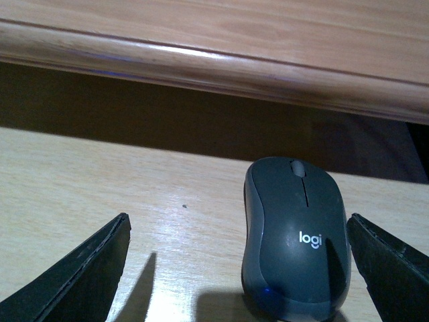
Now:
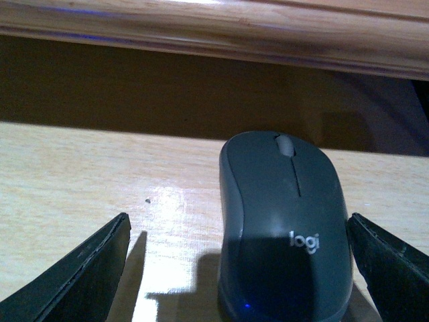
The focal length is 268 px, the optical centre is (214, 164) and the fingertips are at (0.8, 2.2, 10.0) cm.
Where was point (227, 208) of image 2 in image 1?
[252, 214]
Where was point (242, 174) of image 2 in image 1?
[264, 189]
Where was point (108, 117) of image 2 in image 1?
[152, 138]
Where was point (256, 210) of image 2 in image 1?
[274, 216]
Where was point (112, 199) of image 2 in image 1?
[155, 203]
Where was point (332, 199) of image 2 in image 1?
[335, 210]
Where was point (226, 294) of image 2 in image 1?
[248, 278]
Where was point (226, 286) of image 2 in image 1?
[248, 272]
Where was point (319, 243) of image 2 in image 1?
[321, 241]
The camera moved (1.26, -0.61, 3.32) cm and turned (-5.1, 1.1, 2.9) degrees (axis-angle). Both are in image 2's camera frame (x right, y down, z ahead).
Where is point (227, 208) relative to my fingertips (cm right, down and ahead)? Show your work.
Same point in image 1: (252, 214)
Lens distortion: small
Without the rotation = (252, 214) rotated by (5.1, -1.1, -2.9) degrees = (248, 188)
Parallax in x = 248 - 227 = 21 px
Pixels from centre = 248 - 214 = 34 px
Depth = (focal length * move right - pixels from centre * move ahead) / parallax = (268 * 1.26 - 34 * 3.32) / 21 = (337.68 - 112.88) / 21 = 224.8 / 21 = 10.7 cm
Right of the camera = (x - centre x) * depth / focal length = (227 - 214) * 10.7 / 268 = 0.5 cm
Down from the camera = (y - centre y) * depth / focal length = (208 - 164) * 10.7 / 268 = 1.8 cm
From the fingertips = (right, down, depth) - fingertips = (0.5, 1.8, 10.7) - (0.8, 2.2, 10.0) = (-0.3, -0.4, 0.7) cm
Would the fingertips close on that exact spot? maybe
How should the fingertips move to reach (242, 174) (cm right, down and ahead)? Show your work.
Same point in image 1: (264, 189)
Lens distortion: small
Without the rotation = (264, 189) rotated by (5.1, -1.1, -2.9) degrees = (259, 163)
Parallax in x = 259 - 242 = 17 px
Pixels from centre = 259 - 214 = 45 px
Depth = (focal length * move right - pixels from centre * move ahead) / parallax = (268 * 1.26 - 45 * 3.32) / 17 = (337.68 - 149.4) / 17 = 188.28 / 17 = 11.1 cm
Right of the camera = (x - centre x) * depth / focal length = (242 - 214) * 11.1 / 268 = 1.2 cm
Down from the camera = (y - centre y) * depth / focal length = (174 - 164) * 11.1 / 268 = 0.4 cm
From the fingertips = (right, down, depth) - fingertips = (1.2, 0.4, 11.1) - (0.8, 2.2, 10.0) = (0.4, -1.8, 1.1) cm
Would the fingertips close on that exact spot? no
